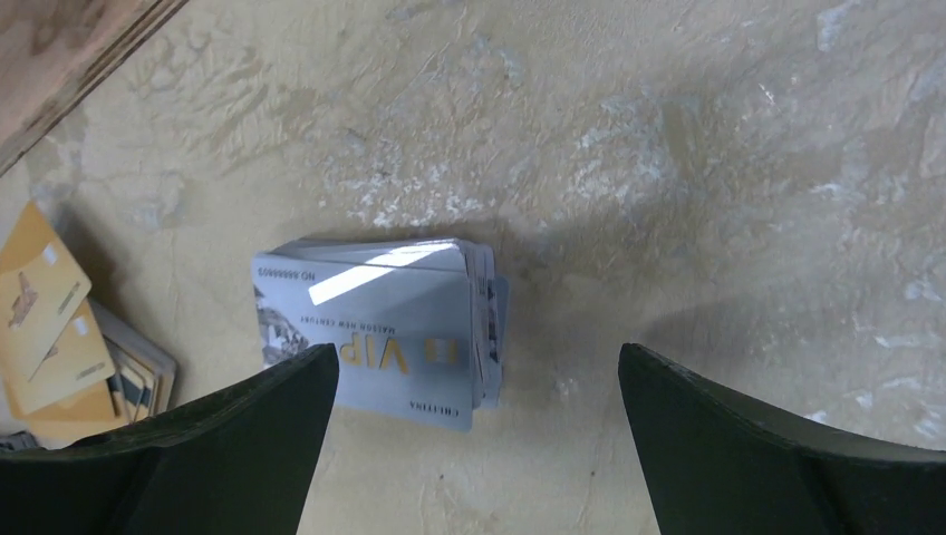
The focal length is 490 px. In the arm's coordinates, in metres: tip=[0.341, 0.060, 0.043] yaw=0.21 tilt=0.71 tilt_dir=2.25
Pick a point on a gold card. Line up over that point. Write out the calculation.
Gold card: pixel (44, 281)
Going straight down, the gripper lands at: (489, 347)
Error right in the picture ≈ -0.227 m
Error up in the picture ≈ 0.006 m
Picture right, in the arm's axes = (cos(yaw), sin(yaw)) = (cos(0.21), sin(0.21)) = (0.978, 0.208)
Picture up, in the arm's axes = (-sin(yaw), cos(yaw)) = (-0.208, 0.978)
Move = error right × picture right + error up × picture up = -0.227 × (0.978, 0.208) + 0.006 × (-0.208, 0.978) = (-0.223, -0.041) m
Target = tip + move = (0.341, 0.060) + (-0.223, -0.041) = (0.118, 0.019) m
Length of the move = √((-0.223)² + (-0.041)²) = 0.227 m
Lined up before the move (within 0.02 m)? 0.227 ≥ 0.02, so no
